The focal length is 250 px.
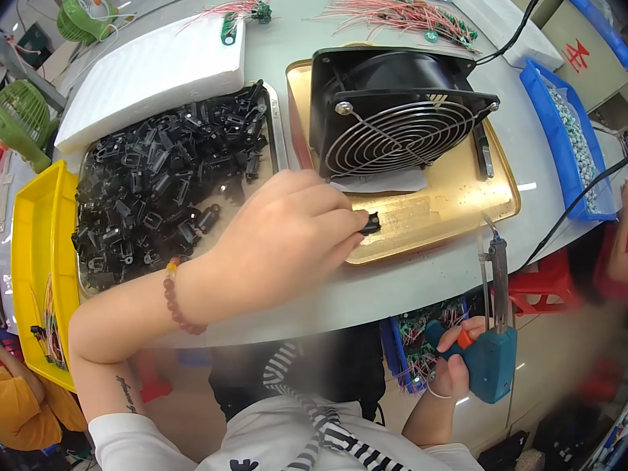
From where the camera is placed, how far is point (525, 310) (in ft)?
3.084

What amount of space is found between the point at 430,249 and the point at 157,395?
1.336m

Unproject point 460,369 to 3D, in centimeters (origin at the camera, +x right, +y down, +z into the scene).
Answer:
(14.9, 13.7, 19.3)

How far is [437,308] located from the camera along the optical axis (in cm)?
63.9

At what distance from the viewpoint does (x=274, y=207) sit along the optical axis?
0.136 m

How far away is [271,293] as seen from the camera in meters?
0.148

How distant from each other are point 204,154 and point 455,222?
11.17 inches

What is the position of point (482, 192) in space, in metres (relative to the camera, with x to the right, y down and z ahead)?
(0.186, -0.047, 0.224)

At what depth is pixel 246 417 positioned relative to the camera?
1.051 feet

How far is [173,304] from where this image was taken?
0.485ft

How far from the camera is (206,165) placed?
0.828 ft

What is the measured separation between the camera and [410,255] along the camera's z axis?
0.276 metres

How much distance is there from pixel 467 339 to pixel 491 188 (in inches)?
6.62

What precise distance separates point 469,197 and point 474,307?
1.055 m

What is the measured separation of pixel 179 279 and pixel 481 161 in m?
0.320

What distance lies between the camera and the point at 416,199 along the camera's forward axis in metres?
0.222

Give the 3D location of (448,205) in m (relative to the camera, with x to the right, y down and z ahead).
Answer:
(0.134, -0.030, 0.222)
